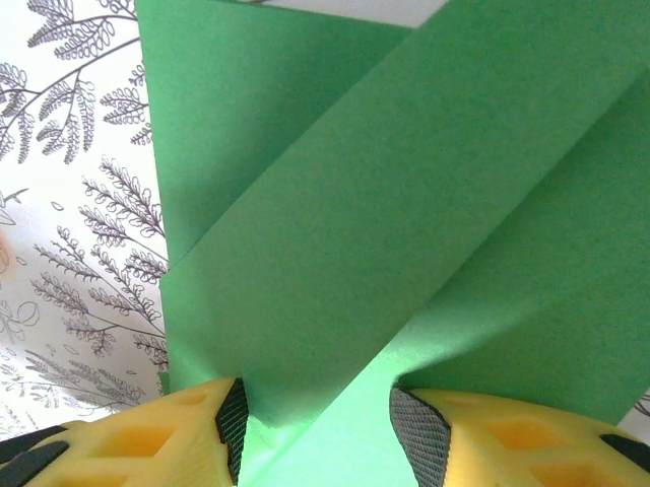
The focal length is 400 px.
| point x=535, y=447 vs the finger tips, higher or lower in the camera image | lower |
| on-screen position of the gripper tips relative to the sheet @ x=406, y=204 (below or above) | below |
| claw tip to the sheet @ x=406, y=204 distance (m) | 0.053 |
